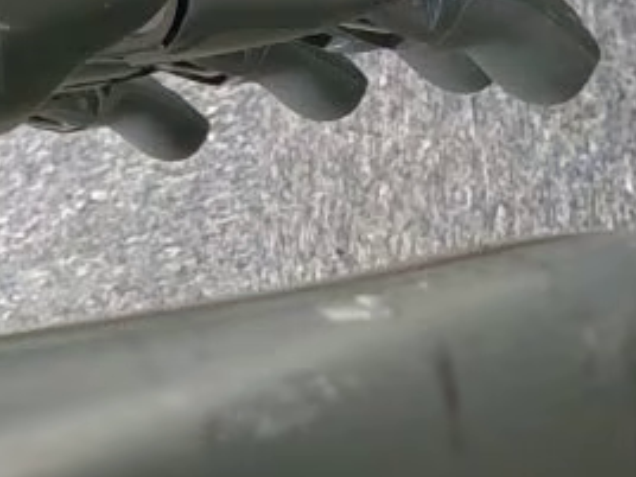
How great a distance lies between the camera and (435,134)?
64.4 centimetres

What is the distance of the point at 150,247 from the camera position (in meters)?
0.80

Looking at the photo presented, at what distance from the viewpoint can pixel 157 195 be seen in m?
0.81

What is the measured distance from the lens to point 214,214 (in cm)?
76.3

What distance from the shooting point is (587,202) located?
56.1 centimetres
